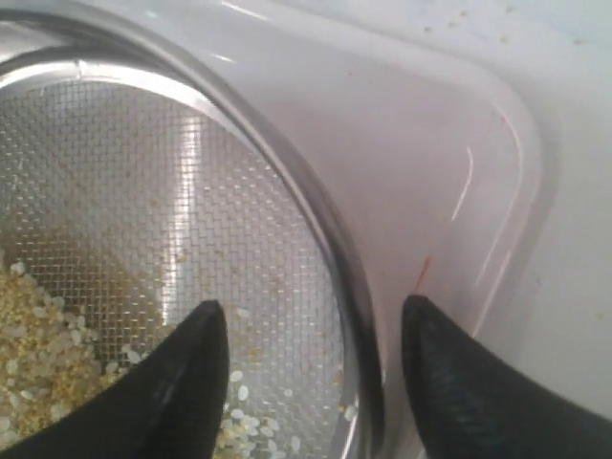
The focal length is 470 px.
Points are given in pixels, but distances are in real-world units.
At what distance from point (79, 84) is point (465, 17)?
127 mm

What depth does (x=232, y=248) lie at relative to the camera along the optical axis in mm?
151

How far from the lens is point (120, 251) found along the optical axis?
161 millimetres

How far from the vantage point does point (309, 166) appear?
0.489ft

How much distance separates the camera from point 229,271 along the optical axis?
15.1cm

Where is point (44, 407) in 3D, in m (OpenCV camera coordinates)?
(-0.081, 0.061, 0.147)

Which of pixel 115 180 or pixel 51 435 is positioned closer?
pixel 51 435

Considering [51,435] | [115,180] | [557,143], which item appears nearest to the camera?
[51,435]

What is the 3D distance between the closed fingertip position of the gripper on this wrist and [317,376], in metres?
0.031

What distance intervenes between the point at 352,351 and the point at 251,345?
0.108 feet

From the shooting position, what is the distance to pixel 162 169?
156 millimetres

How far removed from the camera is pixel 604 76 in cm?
13.2

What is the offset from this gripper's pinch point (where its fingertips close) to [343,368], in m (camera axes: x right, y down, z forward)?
(0.010, 0.014, 0.023)

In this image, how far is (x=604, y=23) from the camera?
5.19 inches

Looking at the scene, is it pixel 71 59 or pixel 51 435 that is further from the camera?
pixel 71 59

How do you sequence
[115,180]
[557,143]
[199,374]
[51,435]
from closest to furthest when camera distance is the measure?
[51,435]
[199,374]
[557,143]
[115,180]

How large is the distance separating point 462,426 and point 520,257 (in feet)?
0.260

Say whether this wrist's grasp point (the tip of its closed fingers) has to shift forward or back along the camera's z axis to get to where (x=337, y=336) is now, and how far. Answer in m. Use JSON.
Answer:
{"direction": "forward", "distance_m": 0.024}

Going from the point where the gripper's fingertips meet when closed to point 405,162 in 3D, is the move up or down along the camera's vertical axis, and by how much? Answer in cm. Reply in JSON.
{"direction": "up", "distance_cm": 4.9}

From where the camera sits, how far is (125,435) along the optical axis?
0.206ft

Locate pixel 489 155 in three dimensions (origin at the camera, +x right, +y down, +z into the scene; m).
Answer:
(0.053, -0.016, 0.136)

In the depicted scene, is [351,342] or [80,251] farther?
[80,251]

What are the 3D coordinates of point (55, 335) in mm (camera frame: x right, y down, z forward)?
(-80, 40, 153)

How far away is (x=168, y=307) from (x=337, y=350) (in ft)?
0.188

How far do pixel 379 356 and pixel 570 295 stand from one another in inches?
2.28

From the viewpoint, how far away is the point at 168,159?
155 millimetres
